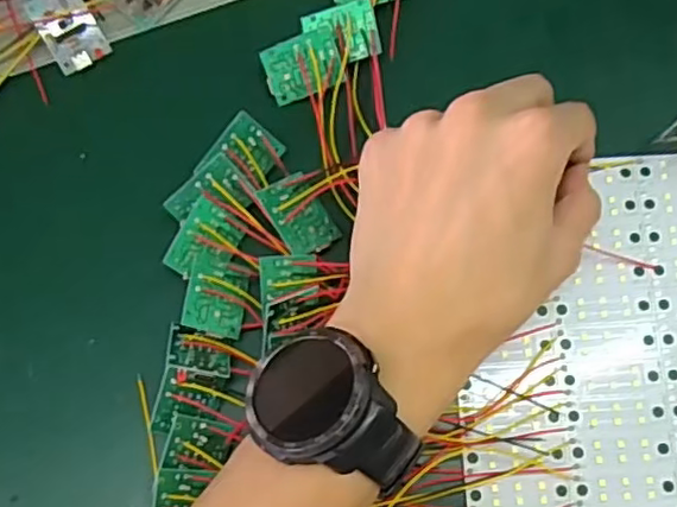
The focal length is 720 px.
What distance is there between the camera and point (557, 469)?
298 mm

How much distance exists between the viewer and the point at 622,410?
0.307 meters

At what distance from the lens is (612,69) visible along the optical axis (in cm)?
35.8

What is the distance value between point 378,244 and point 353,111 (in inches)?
3.81

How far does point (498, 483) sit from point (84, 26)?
289 millimetres

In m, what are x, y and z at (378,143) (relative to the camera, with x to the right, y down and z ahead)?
(0.016, -0.042, 0.291)

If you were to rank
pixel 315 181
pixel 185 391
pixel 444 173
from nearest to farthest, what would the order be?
pixel 444 173, pixel 185 391, pixel 315 181

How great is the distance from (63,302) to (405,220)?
0.536 feet

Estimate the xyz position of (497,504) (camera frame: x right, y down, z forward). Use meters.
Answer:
(0.067, 0.107, 0.293)

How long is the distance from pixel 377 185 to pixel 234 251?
0.258 ft

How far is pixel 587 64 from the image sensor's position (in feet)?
1.176

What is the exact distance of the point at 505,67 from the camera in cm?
35.9

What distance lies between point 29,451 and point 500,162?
0.229 meters

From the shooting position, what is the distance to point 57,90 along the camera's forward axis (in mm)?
359

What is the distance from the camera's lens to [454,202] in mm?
262

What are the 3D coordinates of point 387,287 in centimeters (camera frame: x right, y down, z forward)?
(1.8, 1.4, 26.6)

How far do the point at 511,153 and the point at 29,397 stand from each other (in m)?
0.225

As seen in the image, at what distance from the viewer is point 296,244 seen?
31.8 cm

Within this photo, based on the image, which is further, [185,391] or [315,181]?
[315,181]

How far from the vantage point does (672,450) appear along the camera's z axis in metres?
0.302

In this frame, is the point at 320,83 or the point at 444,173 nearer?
the point at 444,173

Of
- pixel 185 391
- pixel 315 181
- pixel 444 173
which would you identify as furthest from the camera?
pixel 315 181
